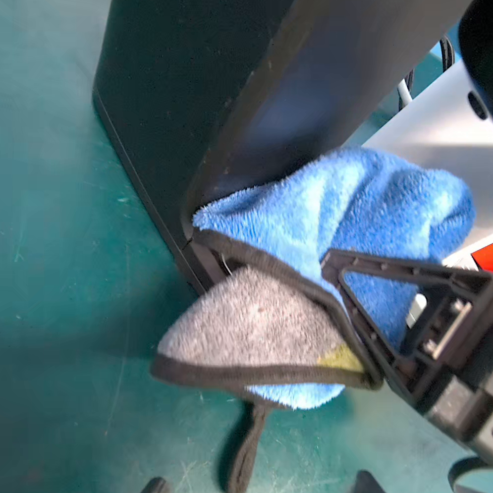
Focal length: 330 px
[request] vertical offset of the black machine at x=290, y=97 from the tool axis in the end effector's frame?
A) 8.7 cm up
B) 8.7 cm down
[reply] A) 8.7 cm up
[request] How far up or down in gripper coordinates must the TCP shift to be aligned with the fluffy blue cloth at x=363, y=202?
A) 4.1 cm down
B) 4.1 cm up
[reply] B) 4.1 cm up
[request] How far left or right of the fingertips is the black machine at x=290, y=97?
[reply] 1.0 cm to the right
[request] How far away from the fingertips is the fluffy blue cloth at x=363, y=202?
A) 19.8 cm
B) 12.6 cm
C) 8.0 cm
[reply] B) 12.6 cm
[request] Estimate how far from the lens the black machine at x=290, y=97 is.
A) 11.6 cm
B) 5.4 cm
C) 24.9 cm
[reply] A) 11.6 cm
